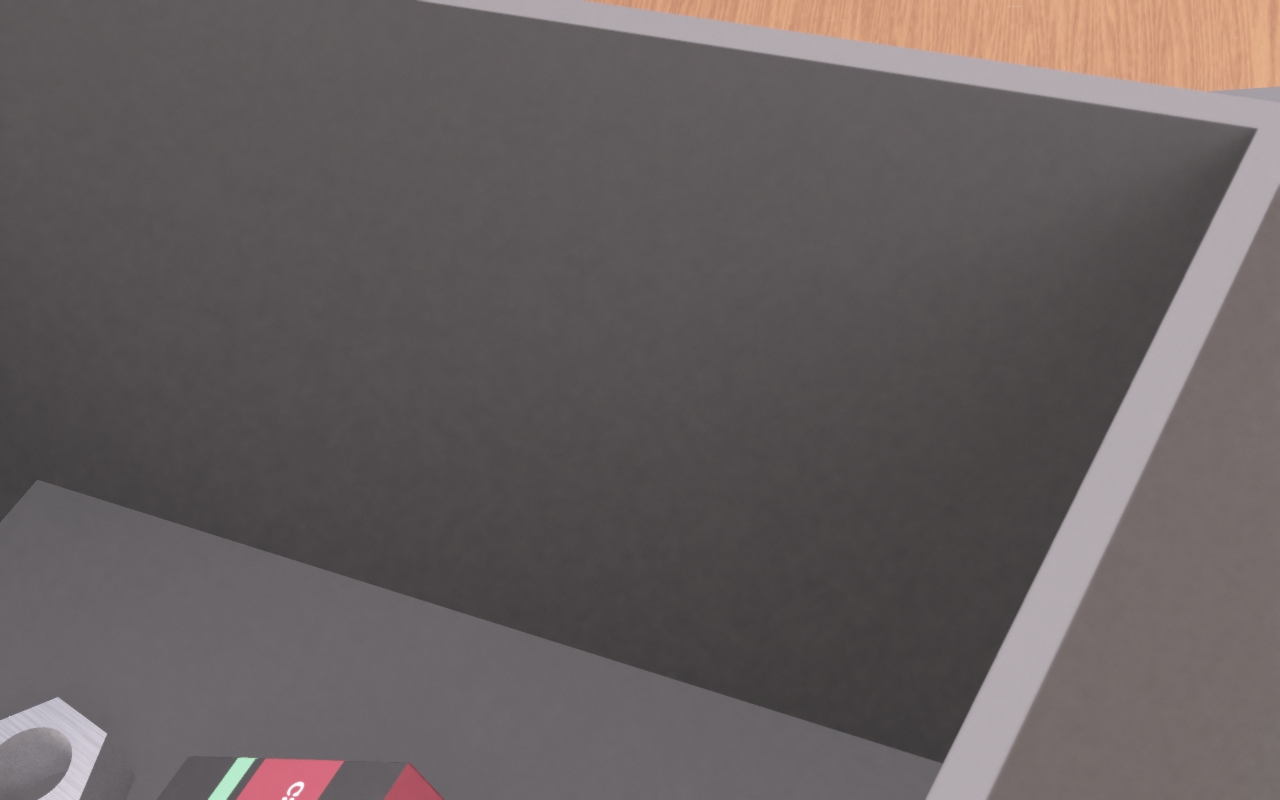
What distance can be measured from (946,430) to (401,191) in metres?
0.128

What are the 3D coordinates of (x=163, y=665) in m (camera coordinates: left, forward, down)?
(0.134, 0.604, 0.075)

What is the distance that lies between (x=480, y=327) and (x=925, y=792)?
6.22 inches

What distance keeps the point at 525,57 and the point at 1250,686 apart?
0.180 meters

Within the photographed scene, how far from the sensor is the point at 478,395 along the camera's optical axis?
508mm

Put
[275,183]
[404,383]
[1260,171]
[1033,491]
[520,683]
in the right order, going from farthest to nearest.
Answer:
[520,683]
[404,383]
[275,183]
[1033,491]
[1260,171]

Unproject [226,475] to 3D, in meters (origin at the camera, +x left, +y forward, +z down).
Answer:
(0.116, 0.603, 0.021)

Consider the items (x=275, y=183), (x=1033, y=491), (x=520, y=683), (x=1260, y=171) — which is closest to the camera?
(x=1260, y=171)

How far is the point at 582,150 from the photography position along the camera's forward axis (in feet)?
1.389

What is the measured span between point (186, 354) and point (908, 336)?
22.6cm

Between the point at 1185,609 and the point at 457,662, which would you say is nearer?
the point at 1185,609

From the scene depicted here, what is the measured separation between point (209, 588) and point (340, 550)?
0.046 metres

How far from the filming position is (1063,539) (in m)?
0.289

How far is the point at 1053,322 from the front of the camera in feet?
1.290

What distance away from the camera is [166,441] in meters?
0.606

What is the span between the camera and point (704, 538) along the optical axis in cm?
50.5

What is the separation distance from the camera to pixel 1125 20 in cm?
176.7

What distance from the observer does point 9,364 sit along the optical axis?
620 millimetres

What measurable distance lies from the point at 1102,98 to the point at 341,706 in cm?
30.7

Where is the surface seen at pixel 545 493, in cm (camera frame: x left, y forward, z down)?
(2.3, 52.6, 2.3)

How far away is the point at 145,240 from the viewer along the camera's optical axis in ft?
1.742

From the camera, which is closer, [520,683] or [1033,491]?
[1033,491]
